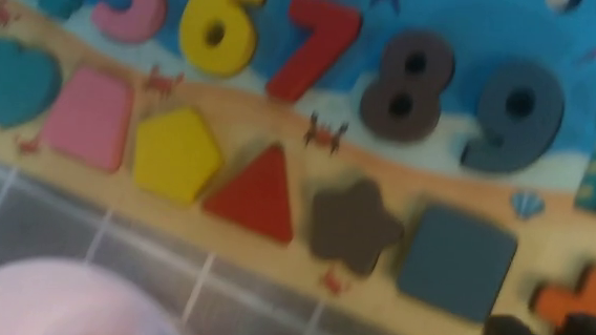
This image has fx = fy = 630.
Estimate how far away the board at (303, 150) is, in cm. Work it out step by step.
Physical size ≈ 9.1 cm
Endpoints: (252, 269), (346, 53)
Apparent size = √((346 - 252)² + (269 - 53)²) = 236 px
Depth = focal length × physical size / apparent size = 630 × 9.1 / 236 = 24.3 cm
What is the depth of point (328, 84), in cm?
24.6
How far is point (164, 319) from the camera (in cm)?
24.1
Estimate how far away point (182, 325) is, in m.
0.25
